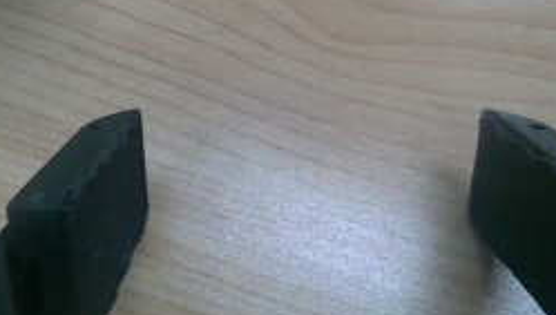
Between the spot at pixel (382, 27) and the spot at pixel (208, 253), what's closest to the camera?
the spot at pixel (208, 253)
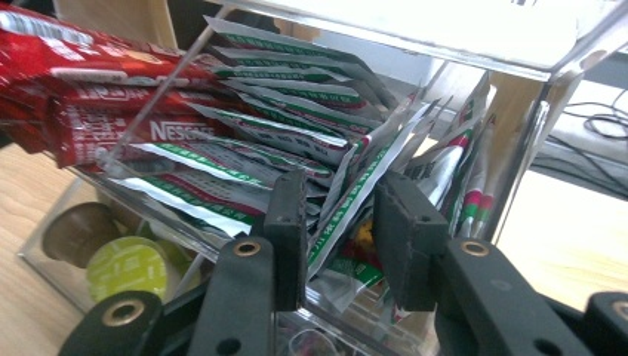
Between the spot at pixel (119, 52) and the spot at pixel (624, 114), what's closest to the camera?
the spot at pixel (119, 52)
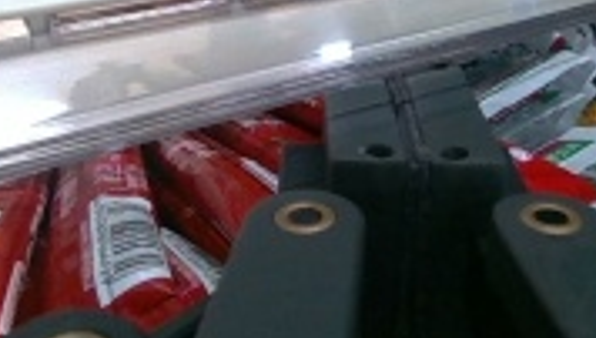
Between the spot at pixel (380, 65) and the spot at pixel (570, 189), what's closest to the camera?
the spot at pixel (380, 65)
